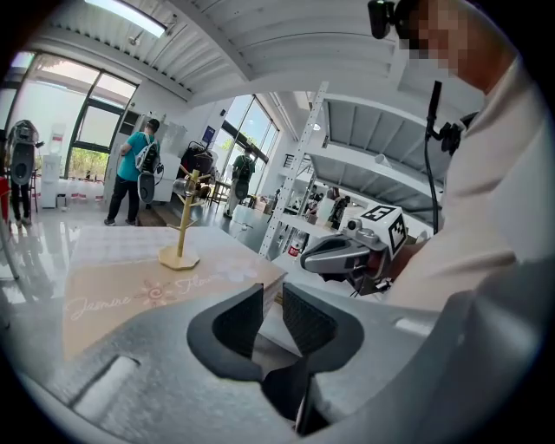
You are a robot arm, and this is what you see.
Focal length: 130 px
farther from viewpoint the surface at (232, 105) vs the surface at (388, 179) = the surface at (232, 105)
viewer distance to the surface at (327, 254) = 189 mm
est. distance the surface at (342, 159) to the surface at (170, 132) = 3321 mm
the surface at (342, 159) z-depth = 650 mm
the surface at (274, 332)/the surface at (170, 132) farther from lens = the surface at (170, 132)
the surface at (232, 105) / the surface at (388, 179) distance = 4943 mm
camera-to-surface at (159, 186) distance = 2227 mm
